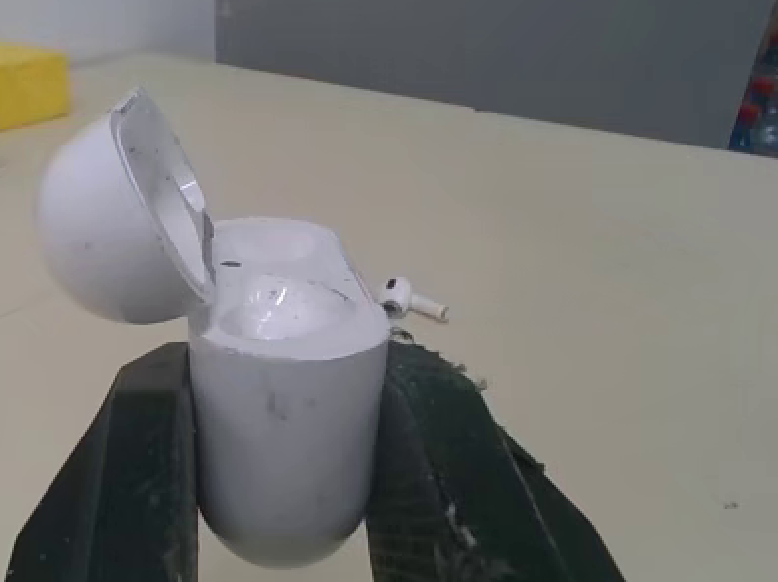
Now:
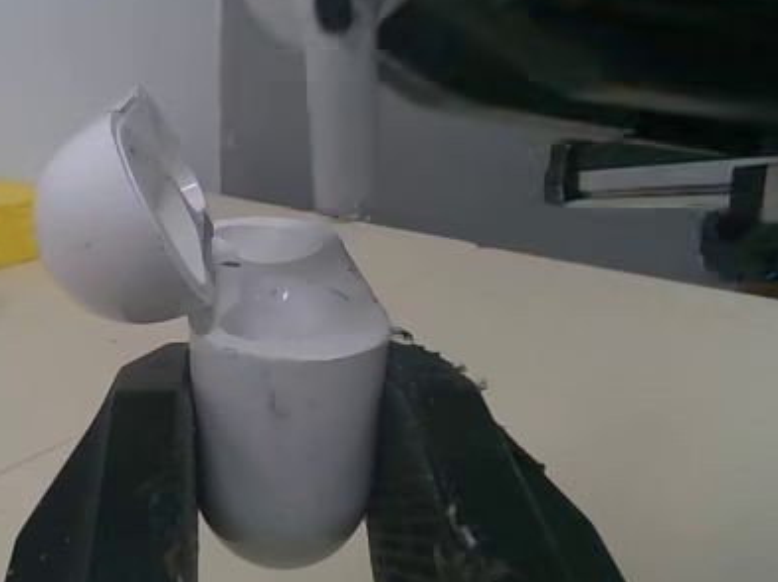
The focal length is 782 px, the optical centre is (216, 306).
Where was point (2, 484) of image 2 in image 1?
[30, 314]
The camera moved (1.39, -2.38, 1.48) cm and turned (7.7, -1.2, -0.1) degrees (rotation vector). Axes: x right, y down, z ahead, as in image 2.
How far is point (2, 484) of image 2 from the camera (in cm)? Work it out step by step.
Same point in image 1: (30, 314)
Lens distortion: small
Corrected for the turn = (30, 314) rotated by (-7.7, 1.2, 0.1) degrees = (45, 419)
Shift in y = 419 − 484 = -65 px
Pixels from centre = 419 − 306 = 113 px
Depth = (focal length × move down − pixels from centre × move ahead) / shift = (782 × (-2.38) − 113 × 1.48) / (-65) = (-1861.16 − 167.24) / (-65) = -2028.4 / (-65) = 31.2 cm
